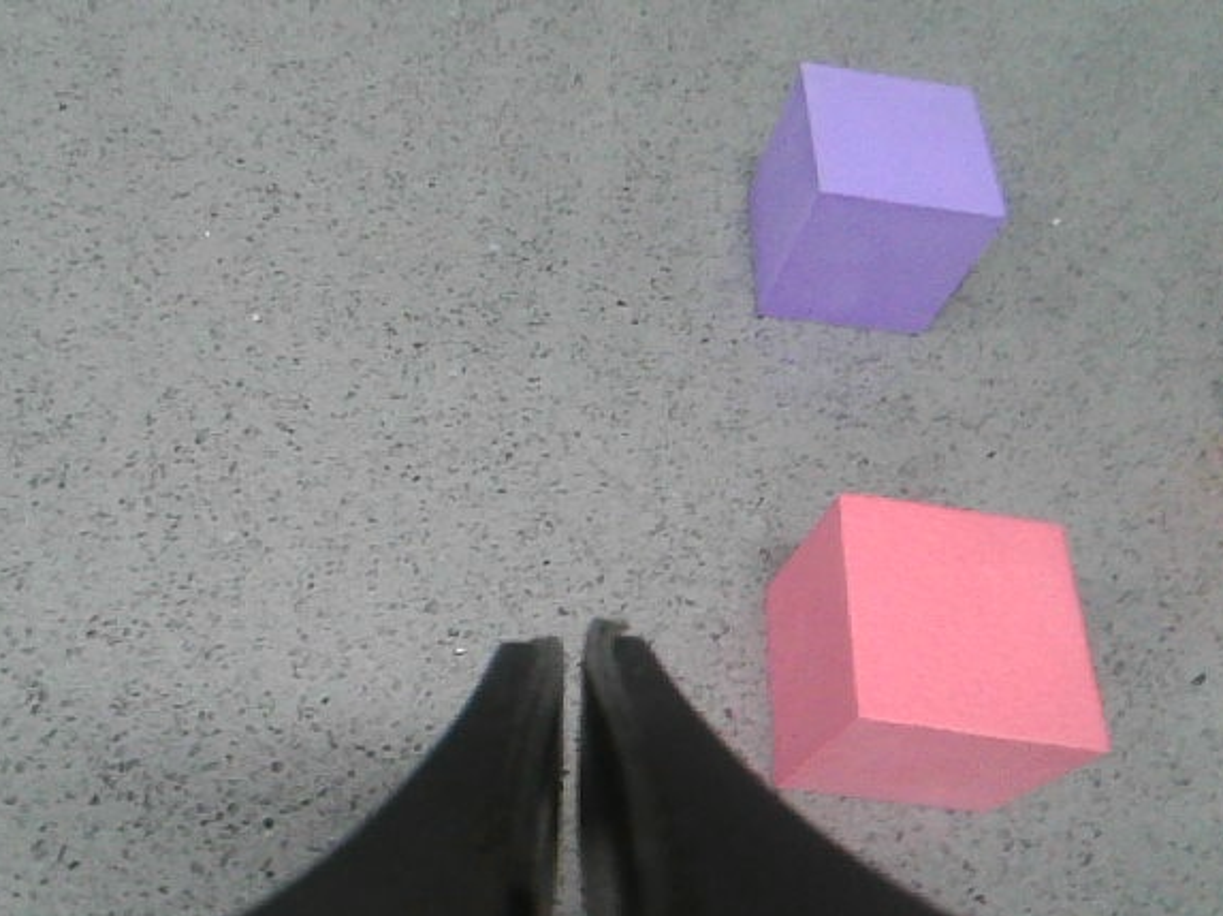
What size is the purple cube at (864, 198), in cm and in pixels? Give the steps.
Real size ~ 9.2 cm
Edge pixels: (754, 185), (1007, 216)
Size in pixels = sqrt((1007 - 754)**2 + (216 - 185)**2) = 255 px
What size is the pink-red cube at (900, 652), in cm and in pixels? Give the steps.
Real size ~ 8.0 cm
Edge pixels: (769, 652), (1087, 652)
Size in pixels = 1087 - 769 = 318 px
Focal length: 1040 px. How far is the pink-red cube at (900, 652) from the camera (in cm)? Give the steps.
Depth = focal length * real size / size in pixels = 1040 * 8.0 / 318 = 26.2 cm
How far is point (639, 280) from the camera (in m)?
0.370
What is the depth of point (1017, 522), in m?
0.267
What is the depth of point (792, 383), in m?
0.357
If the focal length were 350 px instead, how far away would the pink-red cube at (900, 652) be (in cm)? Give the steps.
Depth = focal length * real size / size in pixels = 350 * 8.0 / 318 = 8.8 cm
